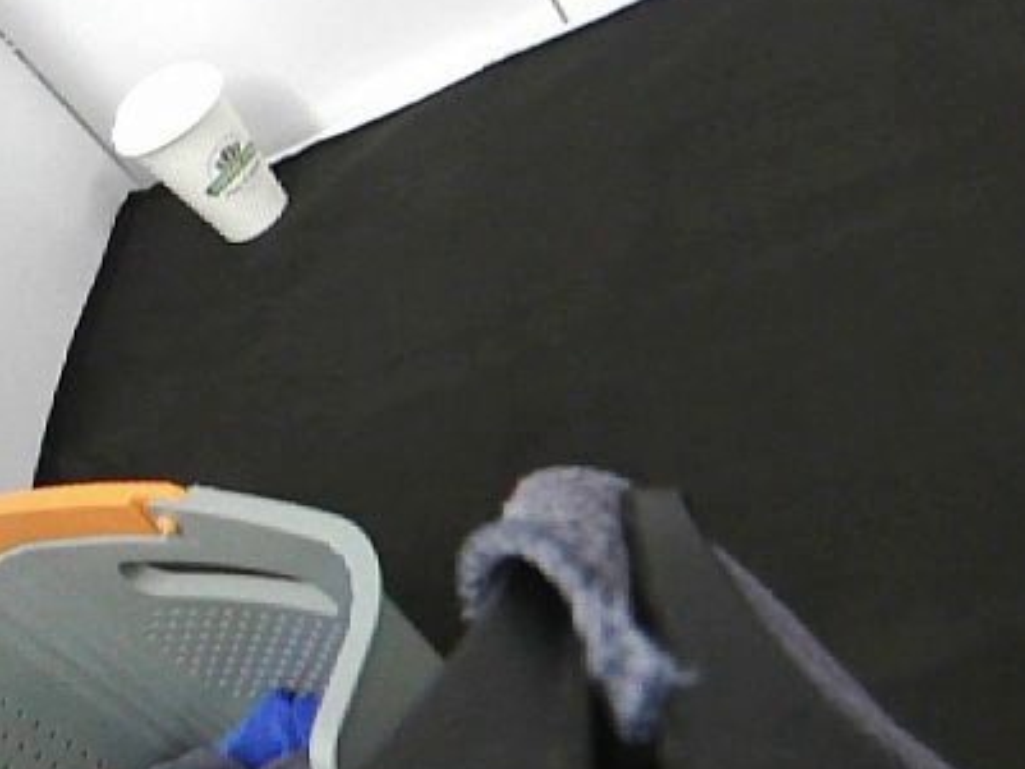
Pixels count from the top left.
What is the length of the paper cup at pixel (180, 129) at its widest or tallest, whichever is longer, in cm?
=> ~14.1 centimeters
